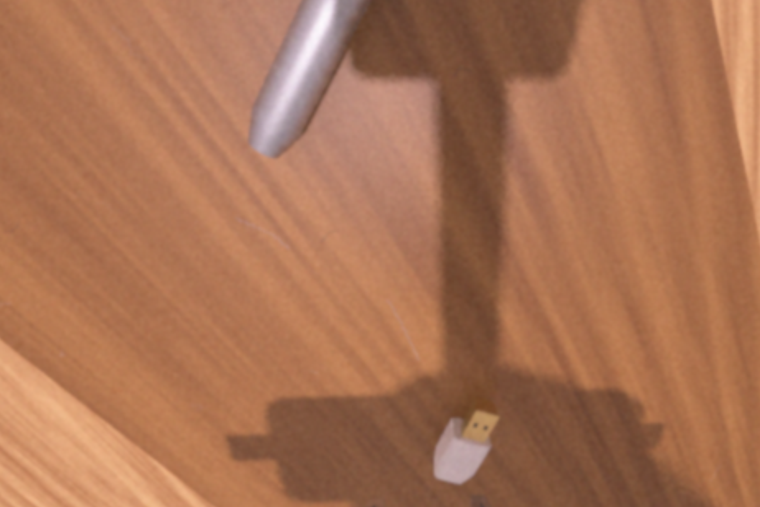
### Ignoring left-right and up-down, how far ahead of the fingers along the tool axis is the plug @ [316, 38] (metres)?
0.021m

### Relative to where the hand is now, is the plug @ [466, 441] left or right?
right

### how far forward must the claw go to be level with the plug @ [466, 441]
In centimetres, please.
2.3cm

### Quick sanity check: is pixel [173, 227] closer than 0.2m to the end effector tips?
yes

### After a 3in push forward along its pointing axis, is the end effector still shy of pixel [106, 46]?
no

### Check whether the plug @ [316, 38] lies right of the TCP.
no

